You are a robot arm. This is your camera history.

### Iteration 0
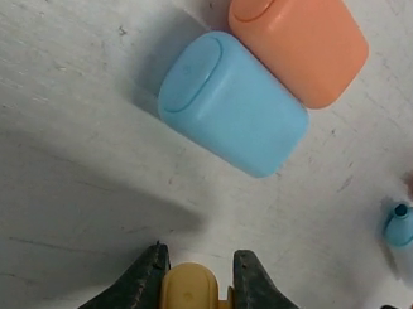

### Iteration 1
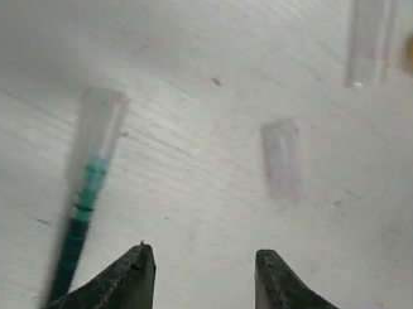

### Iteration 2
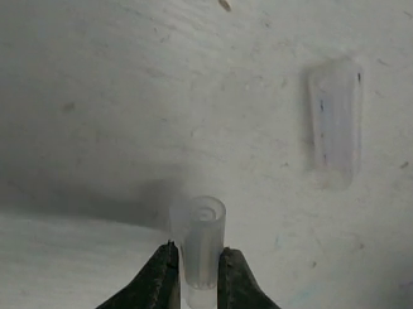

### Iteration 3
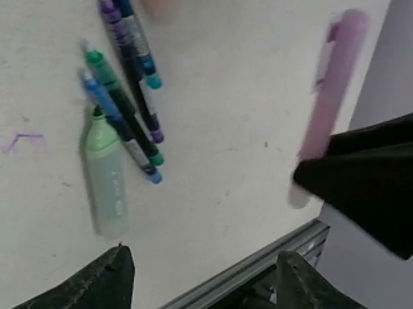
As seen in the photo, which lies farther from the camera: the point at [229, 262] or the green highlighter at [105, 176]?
The point at [229, 262]
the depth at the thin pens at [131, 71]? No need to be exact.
Roughly 318 millimeters
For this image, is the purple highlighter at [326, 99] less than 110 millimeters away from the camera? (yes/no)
No
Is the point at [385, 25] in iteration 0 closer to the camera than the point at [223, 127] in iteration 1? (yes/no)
Yes
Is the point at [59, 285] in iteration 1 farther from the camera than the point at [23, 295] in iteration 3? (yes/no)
No
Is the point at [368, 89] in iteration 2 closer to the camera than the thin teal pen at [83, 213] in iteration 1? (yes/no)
Yes
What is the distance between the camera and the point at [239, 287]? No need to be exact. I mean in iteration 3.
Roughly 617 millimeters
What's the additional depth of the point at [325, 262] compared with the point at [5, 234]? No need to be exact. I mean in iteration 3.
Roughly 600 millimeters
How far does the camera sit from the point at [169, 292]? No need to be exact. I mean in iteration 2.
Roughly 106 millimeters
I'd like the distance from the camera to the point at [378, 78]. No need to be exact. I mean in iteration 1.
Roughly 223 millimeters
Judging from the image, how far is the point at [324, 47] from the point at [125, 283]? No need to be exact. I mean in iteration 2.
Roughly 102 millimeters
